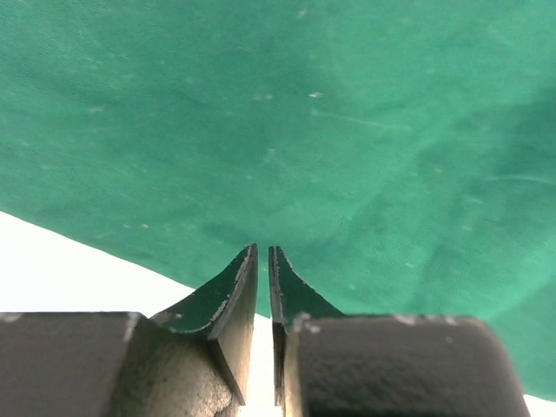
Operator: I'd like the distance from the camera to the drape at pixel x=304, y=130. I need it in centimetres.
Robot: About 18.1 cm from the camera.
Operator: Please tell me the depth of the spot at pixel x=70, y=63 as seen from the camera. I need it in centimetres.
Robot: 14.3 cm or so.
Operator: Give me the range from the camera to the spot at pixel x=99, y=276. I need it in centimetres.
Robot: Depth: 21.3 cm.
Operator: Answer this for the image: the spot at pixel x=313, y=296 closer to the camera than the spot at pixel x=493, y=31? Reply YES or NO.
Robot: YES
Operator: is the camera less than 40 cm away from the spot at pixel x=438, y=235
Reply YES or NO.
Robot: YES
